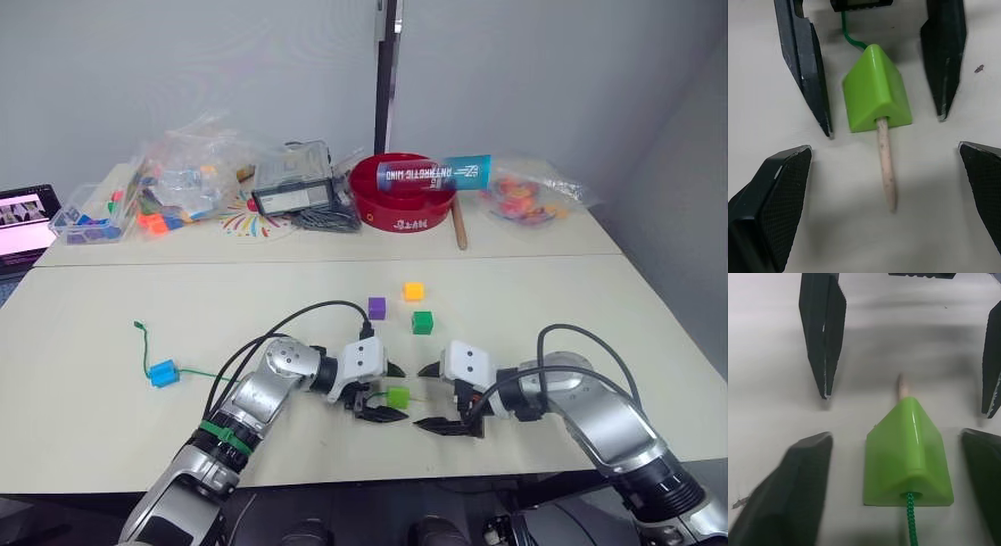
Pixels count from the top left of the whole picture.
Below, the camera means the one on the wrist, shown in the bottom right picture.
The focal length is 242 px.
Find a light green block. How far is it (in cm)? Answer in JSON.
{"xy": [906, 453], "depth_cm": 7.6}
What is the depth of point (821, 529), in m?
0.083
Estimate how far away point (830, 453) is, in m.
0.099
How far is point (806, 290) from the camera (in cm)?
9.9
